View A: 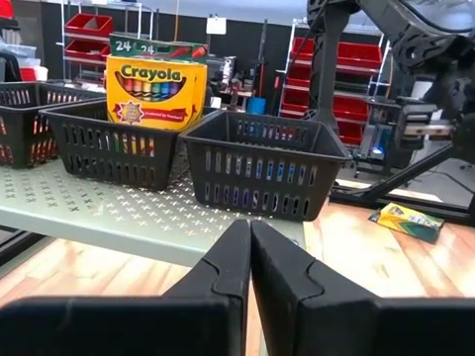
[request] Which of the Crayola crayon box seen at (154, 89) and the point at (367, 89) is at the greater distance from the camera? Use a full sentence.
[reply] Of the pair the Crayola crayon box seen at (154, 89) and the point at (367, 89), the one farther out is the point at (367, 89).
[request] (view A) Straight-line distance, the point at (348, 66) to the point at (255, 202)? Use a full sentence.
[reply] The distance separating the point at (348, 66) and the point at (255, 202) is roughly 178.2 inches.
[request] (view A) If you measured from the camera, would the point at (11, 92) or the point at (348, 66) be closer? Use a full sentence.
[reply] Of the point at (11, 92) and the point at (348, 66), nearest the camera position is the point at (11, 92).
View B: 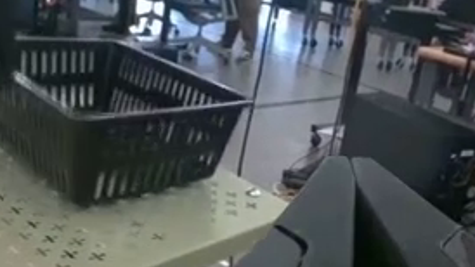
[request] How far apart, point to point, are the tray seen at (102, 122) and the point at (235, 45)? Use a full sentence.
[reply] The tray seen at (102, 122) and the point at (235, 45) sit about 179.8 inches from each other.
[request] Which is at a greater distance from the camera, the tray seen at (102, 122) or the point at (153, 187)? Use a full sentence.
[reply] Of the tray seen at (102, 122) and the point at (153, 187), the one farther from the camera is the point at (153, 187).
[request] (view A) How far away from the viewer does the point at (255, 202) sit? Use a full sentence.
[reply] The depth at the point at (255, 202) is 8.9 inches.
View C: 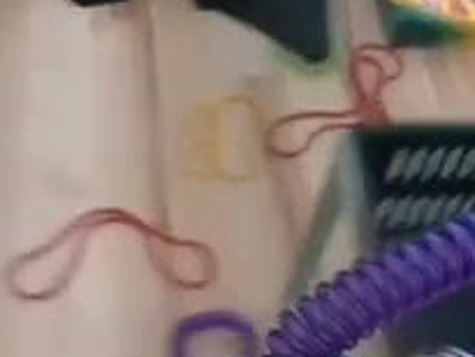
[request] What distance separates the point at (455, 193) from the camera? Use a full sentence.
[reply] The depth at the point at (455, 193) is 11.2 inches.
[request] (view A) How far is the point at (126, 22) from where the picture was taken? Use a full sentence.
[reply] The z-distance from the camera to the point at (126, 22) is 182.5 inches.
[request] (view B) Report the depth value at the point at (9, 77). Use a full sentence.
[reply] From where the picture was taken, the point at (9, 77) is about 12.2 inches away.
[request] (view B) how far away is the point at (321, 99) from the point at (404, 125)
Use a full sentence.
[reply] Measured in 3D, the distance from the point at (404, 125) to the point at (321, 99) is 80.9 inches.
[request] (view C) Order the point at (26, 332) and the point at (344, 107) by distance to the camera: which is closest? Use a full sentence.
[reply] Measured from the camera, the closer of the point at (26, 332) and the point at (344, 107) is the point at (26, 332).
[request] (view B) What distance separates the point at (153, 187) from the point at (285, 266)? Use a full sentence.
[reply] The direct distance between the point at (153, 187) and the point at (285, 266) works out to 9.4 inches.
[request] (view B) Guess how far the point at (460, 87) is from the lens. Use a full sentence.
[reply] In camera coordinates, the point at (460, 87) has a depth of 103.1 inches.
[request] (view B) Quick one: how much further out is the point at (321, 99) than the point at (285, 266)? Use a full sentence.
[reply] The point at (321, 99) is more remote from the camera than the point at (285, 266) by 167.8 inches.
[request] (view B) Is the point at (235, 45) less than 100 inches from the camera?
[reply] no
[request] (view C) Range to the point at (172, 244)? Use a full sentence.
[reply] The point at (172, 244) appears at a camera distance of 18.4 inches.
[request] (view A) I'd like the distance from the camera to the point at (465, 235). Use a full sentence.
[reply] Measured from the camera, the point at (465, 235) is 24.5 inches away.
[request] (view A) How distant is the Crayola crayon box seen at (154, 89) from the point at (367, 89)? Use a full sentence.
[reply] The distance from the point at (367, 89) to the Crayola crayon box seen at (154, 89) is 166.1 inches.
